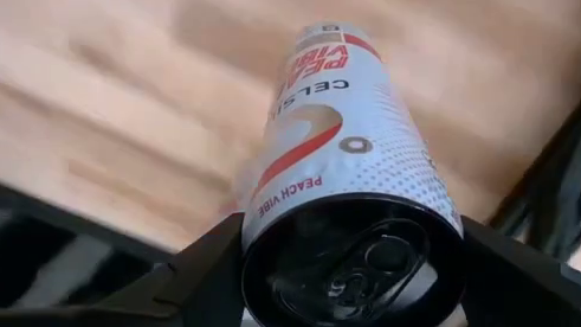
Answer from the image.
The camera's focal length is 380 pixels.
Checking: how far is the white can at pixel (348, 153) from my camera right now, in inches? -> 3.5 inches from the camera.
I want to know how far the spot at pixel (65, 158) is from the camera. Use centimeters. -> It's 34.9 centimeters away.
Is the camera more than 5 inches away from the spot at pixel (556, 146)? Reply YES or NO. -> YES.
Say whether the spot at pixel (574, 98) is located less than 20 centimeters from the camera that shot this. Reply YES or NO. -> NO.
